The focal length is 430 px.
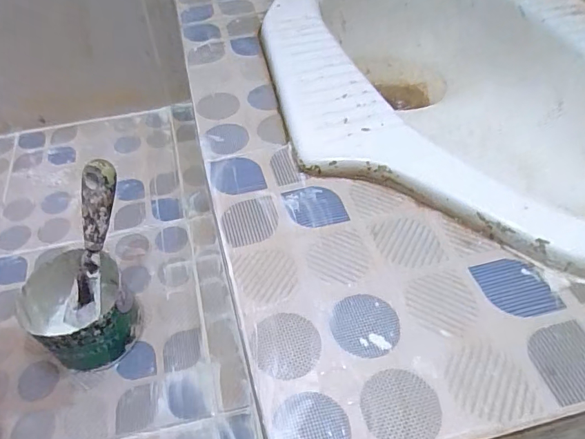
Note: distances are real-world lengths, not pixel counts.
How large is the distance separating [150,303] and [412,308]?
327 millimetres

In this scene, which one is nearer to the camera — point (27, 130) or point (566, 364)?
point (566, 364)

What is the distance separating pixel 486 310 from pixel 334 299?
0.305 feet

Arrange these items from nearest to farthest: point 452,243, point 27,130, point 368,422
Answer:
point 368,422, point 452,243, point 27,130

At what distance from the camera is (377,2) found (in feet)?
1.858

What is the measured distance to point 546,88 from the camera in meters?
0.462

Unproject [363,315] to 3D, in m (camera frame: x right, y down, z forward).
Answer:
(0.044, 0.059, 0.272)

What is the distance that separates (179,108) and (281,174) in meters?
0.441

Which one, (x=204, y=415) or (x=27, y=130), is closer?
(x=204, y=415)

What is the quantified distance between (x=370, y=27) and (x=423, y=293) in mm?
429

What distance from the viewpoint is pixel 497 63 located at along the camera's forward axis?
52.3 centimetres

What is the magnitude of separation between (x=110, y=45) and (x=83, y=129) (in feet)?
0.483

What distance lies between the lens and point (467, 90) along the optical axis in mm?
555

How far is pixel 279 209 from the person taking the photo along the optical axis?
1.074ft

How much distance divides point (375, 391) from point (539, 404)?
0.084 metres

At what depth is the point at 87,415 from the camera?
414mm

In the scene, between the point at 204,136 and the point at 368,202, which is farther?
the point at 204,136

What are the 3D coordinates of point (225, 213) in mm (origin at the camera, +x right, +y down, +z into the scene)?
(-51, -4, 327)

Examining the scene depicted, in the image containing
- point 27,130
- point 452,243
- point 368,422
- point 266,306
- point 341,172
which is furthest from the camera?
point 27,130

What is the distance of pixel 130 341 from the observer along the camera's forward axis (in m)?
0.455

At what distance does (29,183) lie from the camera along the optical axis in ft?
2.040

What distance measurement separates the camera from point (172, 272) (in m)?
0.523

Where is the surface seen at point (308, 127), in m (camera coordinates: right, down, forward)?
(0.012, -0.078, 0.368)
